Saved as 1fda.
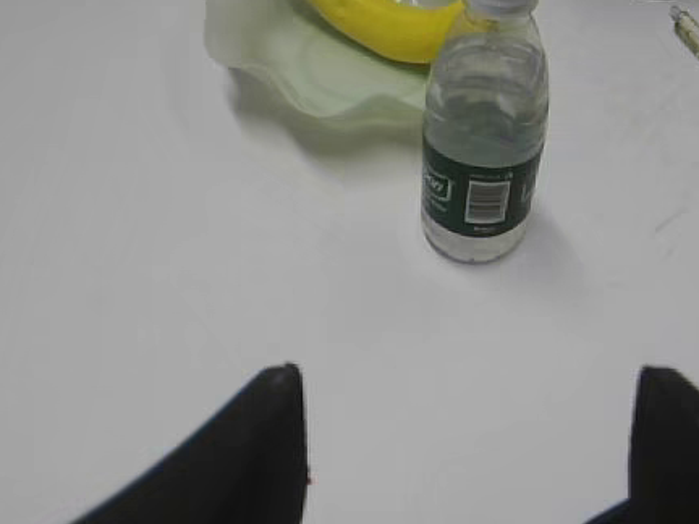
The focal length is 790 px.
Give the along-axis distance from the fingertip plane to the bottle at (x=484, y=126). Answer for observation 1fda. 25.0 centimetres
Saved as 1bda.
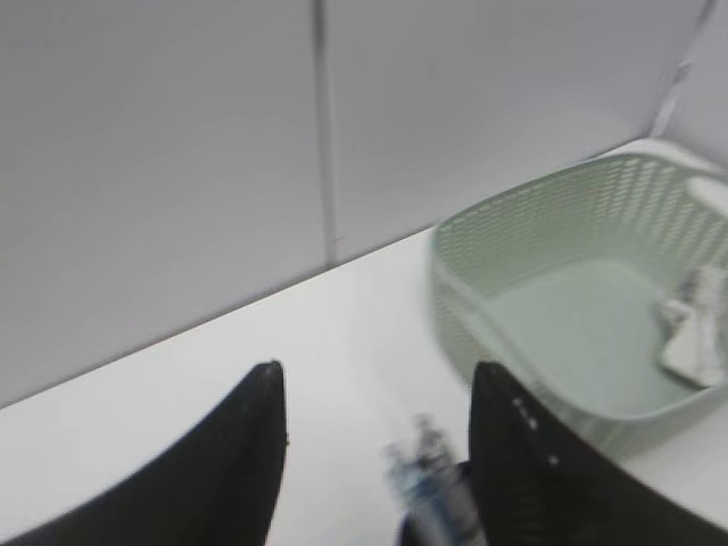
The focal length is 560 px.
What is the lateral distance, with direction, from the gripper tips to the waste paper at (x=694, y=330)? right 21.2 centimetres
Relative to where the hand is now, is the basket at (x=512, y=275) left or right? right
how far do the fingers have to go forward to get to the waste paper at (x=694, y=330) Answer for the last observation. 22.6 centimetres
